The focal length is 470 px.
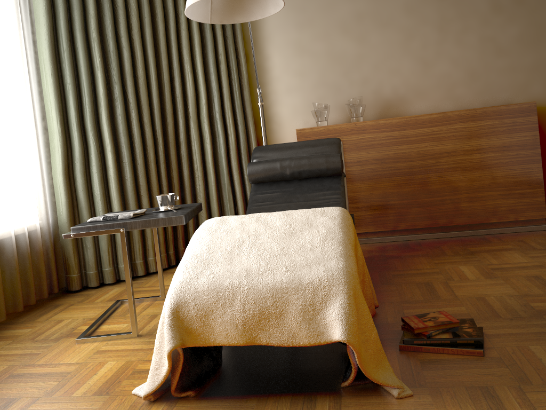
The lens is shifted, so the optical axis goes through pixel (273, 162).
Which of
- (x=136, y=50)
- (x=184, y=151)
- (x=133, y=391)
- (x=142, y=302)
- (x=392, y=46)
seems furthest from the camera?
(x=392, y=46)

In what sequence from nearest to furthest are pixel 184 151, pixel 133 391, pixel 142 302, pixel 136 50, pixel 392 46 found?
1. pixel 133 391
2. pixel 142 302
3. pixel 136 50
4. pixel 184 151
5. pixel 392 46

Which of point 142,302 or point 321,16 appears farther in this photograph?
point 321,16

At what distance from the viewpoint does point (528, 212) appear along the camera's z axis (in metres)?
3.28

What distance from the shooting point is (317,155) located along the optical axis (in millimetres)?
2774

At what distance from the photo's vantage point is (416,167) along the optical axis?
133 inches

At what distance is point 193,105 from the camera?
11.6 ft

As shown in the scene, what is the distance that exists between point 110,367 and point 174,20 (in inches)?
96.5

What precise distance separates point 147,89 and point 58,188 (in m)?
0.88

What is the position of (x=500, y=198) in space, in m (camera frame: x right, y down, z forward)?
(1.60, 0.25, 3.31)

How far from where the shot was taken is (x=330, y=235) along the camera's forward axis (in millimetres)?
1632

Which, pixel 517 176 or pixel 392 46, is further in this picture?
pixel 392 46

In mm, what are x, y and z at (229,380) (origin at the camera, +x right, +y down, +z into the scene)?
(-148, 744, 1606)

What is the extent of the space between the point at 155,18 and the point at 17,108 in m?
1.16

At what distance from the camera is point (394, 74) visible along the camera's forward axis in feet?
12.5

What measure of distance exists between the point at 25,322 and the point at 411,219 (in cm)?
252

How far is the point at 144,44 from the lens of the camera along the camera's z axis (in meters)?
3.33

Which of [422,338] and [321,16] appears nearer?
[422,338]

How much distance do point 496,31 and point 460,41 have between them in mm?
271

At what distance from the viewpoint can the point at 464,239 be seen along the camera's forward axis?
3274 mm

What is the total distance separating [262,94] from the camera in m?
3.99

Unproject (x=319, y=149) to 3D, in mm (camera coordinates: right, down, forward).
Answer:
(287, -79, 2901)

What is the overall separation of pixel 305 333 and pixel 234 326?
0.72ft
